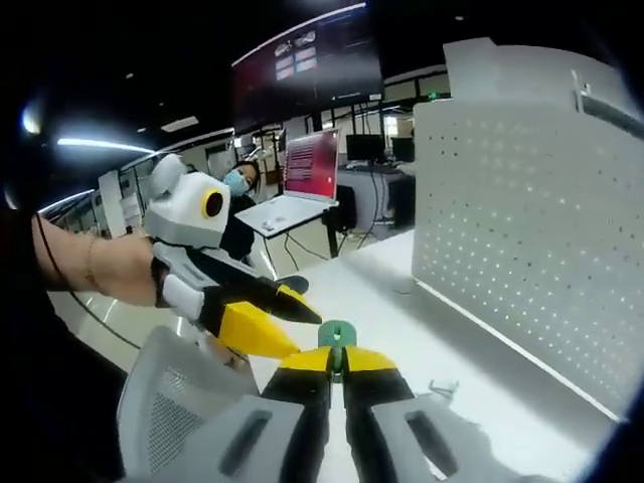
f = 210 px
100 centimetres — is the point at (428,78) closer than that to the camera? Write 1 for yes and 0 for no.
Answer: 0
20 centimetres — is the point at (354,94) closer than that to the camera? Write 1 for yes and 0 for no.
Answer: 0
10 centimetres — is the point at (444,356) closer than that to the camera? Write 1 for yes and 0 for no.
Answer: 0
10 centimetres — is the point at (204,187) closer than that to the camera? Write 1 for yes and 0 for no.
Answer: 0
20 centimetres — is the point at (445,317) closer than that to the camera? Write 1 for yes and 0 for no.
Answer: 0
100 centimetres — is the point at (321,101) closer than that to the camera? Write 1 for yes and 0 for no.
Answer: 1
